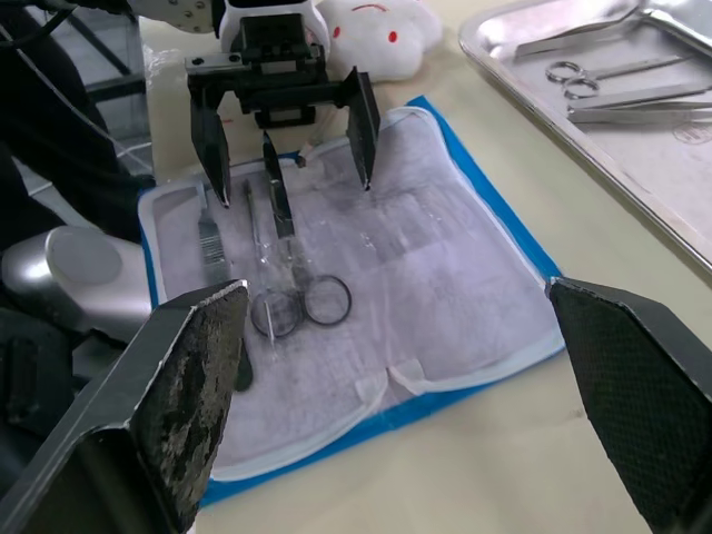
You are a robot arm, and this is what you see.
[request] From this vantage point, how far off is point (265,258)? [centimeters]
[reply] I'd estimate 21.1 cm.
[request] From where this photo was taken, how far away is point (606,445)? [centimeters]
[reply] It's 7.4 cm away.
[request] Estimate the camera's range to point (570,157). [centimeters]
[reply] Point (570,157) sits about 25.4 cm away.
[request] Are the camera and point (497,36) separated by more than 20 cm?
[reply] yes
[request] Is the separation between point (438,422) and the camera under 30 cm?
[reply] yes
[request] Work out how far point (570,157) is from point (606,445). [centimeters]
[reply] Roughly 21.8 cm.
